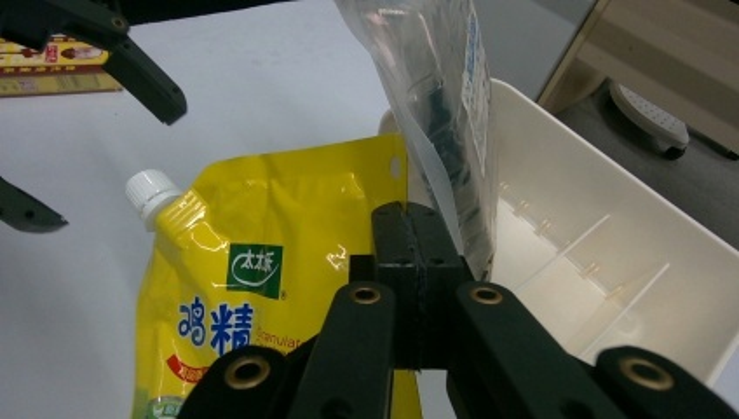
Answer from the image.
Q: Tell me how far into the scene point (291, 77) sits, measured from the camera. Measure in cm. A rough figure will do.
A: About 43 cm from the camera.
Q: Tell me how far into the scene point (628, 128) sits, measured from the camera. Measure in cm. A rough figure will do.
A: About 162 cm from the camera.
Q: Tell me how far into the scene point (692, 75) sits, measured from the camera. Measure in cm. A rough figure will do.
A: About 106 cm from the camera.
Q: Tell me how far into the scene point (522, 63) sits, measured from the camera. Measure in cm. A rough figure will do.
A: About 139 cm from the camera.
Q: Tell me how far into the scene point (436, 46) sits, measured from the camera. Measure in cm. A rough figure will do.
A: About 16 cm from the camera.
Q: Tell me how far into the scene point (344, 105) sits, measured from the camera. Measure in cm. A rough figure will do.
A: About 41 cm from the camera.
